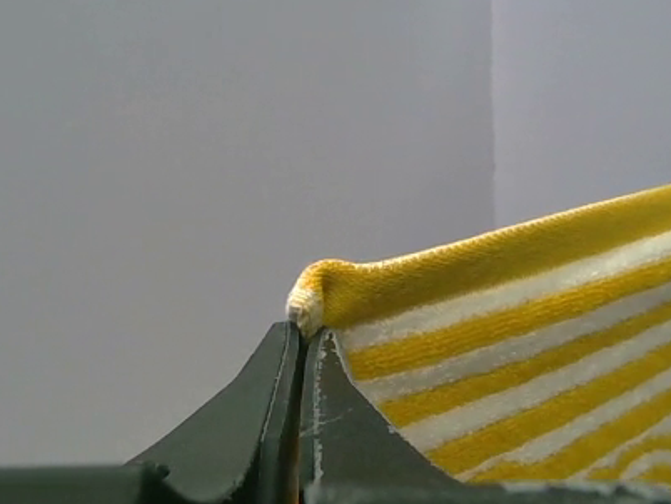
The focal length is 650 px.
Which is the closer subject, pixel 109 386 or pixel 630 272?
pixel 630 272

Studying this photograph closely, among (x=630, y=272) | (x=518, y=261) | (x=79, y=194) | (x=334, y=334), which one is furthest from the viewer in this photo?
(x=79, y=194)

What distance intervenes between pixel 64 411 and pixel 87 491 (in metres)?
0.669

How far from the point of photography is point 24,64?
53.4 cm

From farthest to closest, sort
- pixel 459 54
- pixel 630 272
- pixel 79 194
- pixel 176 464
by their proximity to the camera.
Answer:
pixel 459 54
pixel 79 194
pixel 630 272
pixel 176 464

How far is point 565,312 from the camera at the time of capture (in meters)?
0.181

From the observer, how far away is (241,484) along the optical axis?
6.5 centimetres

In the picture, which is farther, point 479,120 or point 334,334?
point 479,120

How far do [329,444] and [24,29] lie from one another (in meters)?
0.554

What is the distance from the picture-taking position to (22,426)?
613 millimetres

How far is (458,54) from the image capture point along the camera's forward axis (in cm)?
86.7

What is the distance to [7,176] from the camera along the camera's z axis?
54.7cm

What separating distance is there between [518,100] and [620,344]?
0.728m

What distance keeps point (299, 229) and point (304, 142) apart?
0.334 ft

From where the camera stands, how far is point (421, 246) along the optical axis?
0.904 metres

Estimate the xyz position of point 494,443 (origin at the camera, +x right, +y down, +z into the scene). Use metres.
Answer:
(0.043, 0.052, 0.177)

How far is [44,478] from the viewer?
0.112 feet

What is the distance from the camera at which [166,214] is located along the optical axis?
652mm

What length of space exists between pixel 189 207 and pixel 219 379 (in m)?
0.206

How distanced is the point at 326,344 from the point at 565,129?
77.9cm

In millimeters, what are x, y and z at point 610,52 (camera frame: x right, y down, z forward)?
(323, -235, 753)

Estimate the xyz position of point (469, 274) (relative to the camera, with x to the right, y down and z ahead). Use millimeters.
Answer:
(33, 5, 161)

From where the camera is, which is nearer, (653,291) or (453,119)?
(653,291)
